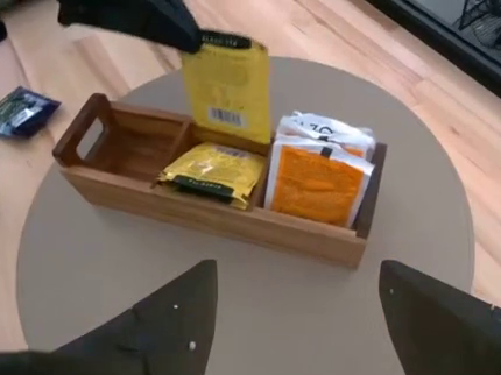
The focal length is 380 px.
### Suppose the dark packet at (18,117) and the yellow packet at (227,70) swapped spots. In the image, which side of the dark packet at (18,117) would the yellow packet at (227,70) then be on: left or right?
left

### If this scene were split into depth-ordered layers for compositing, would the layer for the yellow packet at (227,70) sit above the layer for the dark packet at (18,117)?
yes

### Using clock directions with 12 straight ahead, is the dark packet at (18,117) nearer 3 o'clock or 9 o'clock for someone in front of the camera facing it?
3 o'clock

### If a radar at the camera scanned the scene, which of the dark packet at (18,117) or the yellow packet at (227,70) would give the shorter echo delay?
the yellow packet

